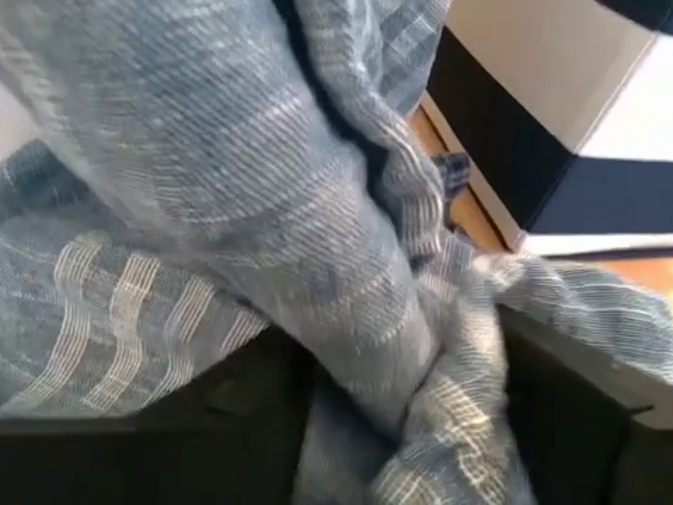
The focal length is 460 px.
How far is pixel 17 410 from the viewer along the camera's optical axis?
0.110 meters

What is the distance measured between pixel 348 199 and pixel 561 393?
0.047 meters

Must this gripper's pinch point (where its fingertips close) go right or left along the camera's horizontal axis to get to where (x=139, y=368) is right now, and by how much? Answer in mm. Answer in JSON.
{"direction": "left", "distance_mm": 61}

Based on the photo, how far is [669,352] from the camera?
3.49 inches

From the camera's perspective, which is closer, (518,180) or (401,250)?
(401,250)

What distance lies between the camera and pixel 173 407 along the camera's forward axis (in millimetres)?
61

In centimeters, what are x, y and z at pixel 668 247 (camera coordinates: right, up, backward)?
(24.2, 0.4, -31.7)

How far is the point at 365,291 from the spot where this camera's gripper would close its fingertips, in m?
0.040

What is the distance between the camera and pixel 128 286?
106mm

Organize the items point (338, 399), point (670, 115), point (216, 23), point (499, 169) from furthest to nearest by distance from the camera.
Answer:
1. point (499, 169)
2. point (670, 115)
3. point (338, 399)
4. point (216, 23)

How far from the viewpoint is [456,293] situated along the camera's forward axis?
8.9cm

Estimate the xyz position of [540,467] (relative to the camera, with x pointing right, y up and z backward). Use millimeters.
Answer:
(37, -39, -80)

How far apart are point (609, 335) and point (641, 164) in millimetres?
196

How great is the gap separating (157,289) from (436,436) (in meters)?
0.067

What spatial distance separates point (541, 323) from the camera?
0.306 feet

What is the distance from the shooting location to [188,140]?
0.204ft

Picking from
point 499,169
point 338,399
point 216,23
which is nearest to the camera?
point 216,23

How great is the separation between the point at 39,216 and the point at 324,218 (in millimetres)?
91

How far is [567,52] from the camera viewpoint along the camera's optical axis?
0.222 meters

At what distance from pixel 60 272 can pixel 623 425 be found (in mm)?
116

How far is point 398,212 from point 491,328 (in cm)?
2.9

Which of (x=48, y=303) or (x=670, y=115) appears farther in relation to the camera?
(x=670, y=115)

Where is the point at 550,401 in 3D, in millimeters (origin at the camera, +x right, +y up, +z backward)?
(37, -26, -77)

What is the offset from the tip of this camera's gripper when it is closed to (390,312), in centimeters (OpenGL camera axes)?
(-0.8, 0.8, 3.4)

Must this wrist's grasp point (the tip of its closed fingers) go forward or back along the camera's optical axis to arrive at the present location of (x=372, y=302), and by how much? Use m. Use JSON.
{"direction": "back", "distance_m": 0.035}

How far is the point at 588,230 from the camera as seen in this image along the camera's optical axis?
28.1cm
